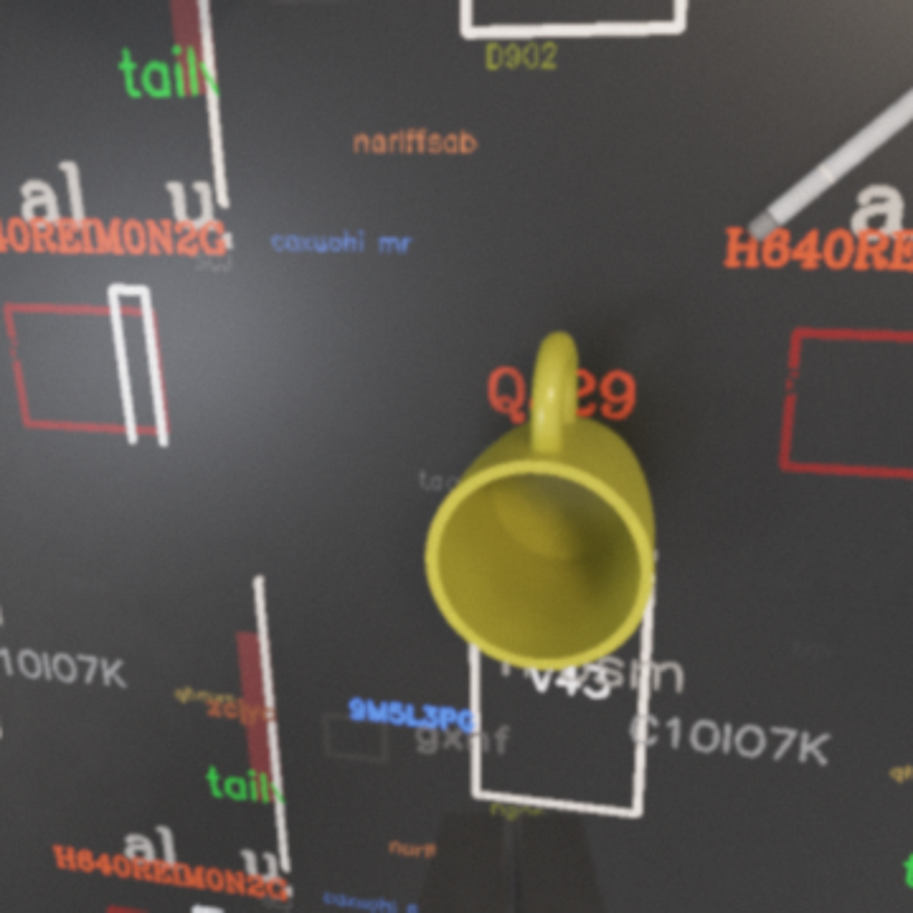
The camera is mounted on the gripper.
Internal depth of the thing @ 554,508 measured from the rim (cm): 6.6
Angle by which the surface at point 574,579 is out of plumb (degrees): 8
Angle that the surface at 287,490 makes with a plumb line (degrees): 90
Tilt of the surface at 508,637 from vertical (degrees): 2
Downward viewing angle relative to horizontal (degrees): 67
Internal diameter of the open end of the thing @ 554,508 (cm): 6.5
